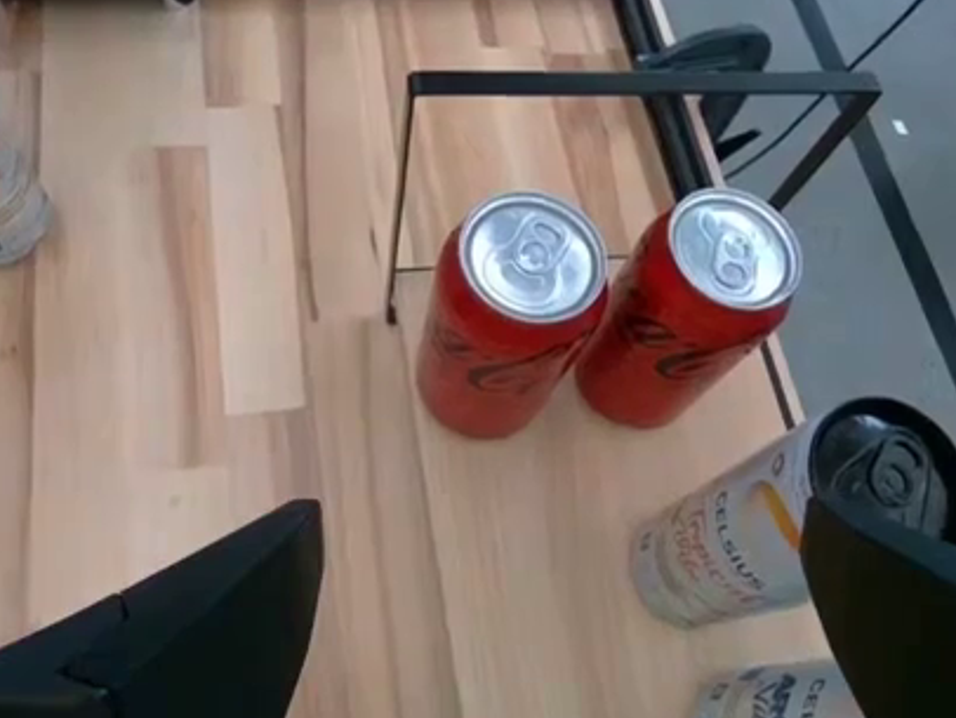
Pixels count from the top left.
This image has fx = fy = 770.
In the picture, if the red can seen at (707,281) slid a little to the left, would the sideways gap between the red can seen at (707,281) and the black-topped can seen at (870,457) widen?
yes
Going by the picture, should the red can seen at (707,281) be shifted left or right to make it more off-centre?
right
